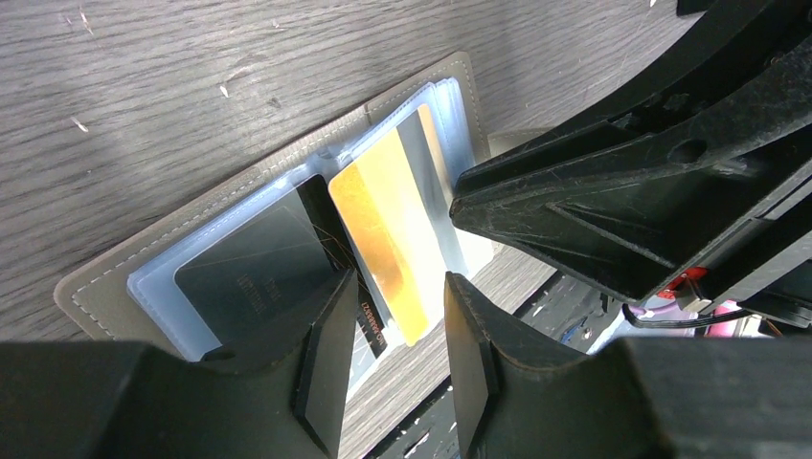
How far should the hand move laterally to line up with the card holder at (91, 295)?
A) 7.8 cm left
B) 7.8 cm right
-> A
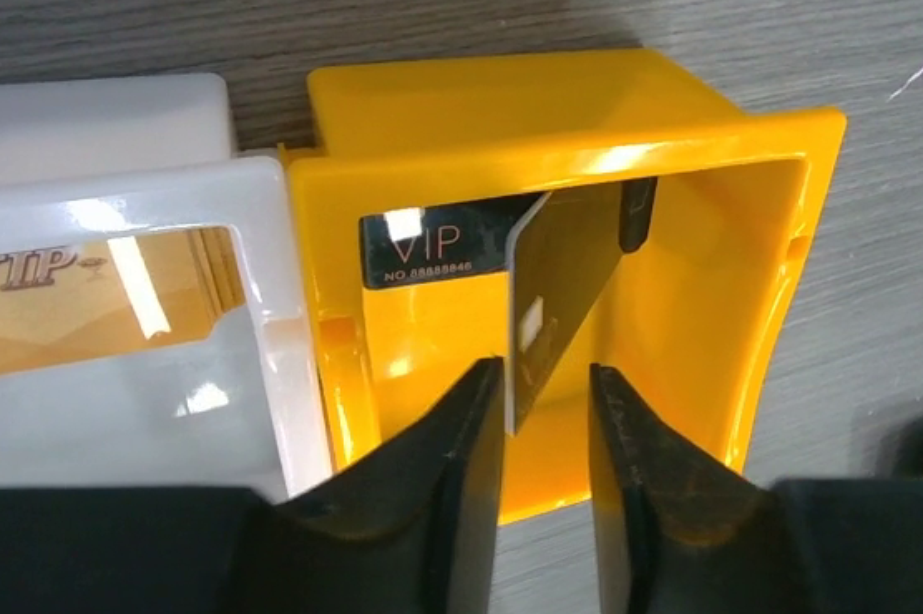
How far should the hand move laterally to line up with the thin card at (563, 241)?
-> 0.5 cm right
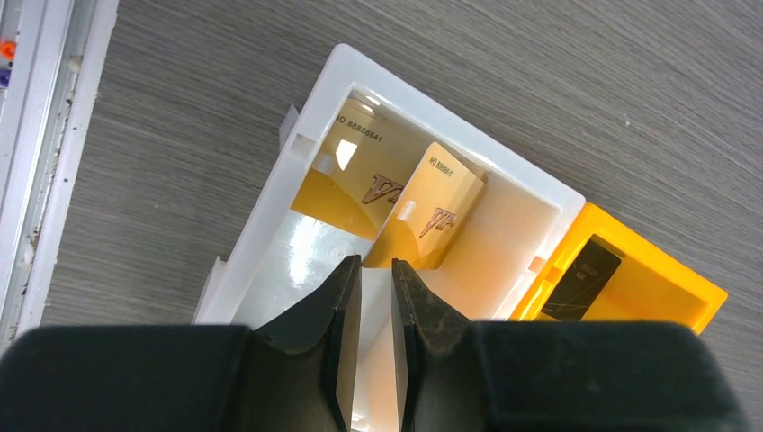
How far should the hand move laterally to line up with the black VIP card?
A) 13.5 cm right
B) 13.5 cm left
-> A
